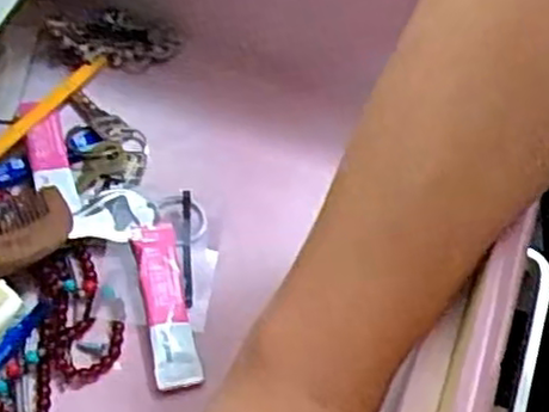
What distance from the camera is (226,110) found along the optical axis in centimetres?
46.8

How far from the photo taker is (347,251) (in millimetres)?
287

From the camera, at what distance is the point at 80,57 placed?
473mm

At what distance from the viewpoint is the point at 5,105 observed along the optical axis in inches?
18.22

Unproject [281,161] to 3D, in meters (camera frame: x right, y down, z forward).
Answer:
(0.004, -0.024, 0.451)

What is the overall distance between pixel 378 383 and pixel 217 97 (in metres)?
0.231

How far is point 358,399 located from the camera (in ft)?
0.956

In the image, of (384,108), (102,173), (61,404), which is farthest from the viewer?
(102,173)

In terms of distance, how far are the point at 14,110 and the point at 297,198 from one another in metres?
0.163

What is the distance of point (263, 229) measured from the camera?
43.4cm

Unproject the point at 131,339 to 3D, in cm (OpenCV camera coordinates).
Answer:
(-6.6, 6.2, 38.8)

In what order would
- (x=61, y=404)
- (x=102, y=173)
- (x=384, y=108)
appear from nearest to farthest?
(x=384, y=108), (x=61, y=404), (x=102, y=173)

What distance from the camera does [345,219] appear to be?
0.285 m

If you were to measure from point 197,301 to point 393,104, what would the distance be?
16.8 cm

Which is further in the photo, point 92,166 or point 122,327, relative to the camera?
point 92,166

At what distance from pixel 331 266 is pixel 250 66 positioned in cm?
20.9

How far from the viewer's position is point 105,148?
442 mm

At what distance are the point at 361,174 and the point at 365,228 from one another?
0.061 feet

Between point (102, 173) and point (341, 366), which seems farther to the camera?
point (102, 173)

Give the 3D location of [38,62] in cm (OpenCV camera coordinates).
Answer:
(-13.1, -8.0, 47.1)

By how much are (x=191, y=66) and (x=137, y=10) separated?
4.4 centimetres

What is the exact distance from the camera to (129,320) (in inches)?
15.44

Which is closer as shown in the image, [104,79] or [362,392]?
[362,392]
